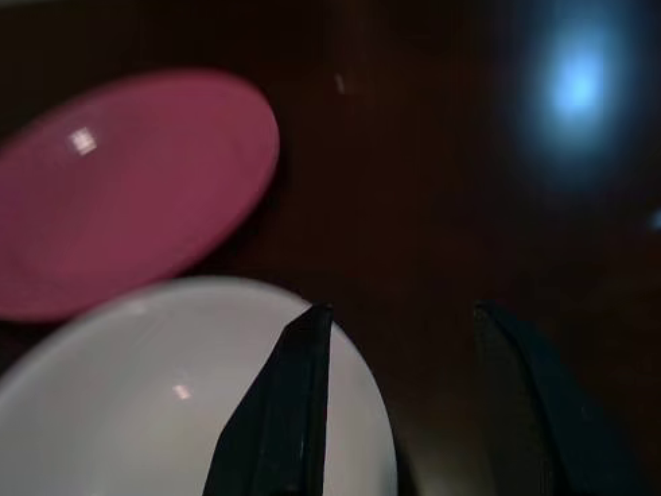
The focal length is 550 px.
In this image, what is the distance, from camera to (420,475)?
0.189 meters

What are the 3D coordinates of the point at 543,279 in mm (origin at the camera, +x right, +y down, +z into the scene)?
(91, 13, 229)

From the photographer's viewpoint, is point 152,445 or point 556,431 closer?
point 556,431

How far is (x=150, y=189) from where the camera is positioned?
0.333 m

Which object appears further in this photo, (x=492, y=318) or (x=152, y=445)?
(x=152, y=445)

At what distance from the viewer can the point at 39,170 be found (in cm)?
36.3

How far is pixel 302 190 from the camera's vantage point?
302 mm

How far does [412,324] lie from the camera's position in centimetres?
23.2

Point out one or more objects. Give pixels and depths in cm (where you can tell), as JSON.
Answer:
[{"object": "bowl", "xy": [116, 445], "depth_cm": 21.4}, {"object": "plate", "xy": [111, 189]}]

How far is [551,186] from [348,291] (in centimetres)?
11.0

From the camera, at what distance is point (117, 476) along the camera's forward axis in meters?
0.210

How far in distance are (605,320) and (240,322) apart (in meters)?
0.142

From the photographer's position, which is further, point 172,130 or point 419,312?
point 172,130

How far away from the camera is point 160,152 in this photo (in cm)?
35.5

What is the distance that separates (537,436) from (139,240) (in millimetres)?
270

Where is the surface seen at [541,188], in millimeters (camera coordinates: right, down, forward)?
(103, -29, 261)

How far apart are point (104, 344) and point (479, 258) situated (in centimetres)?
16.2

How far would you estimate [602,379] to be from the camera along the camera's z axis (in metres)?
0.197
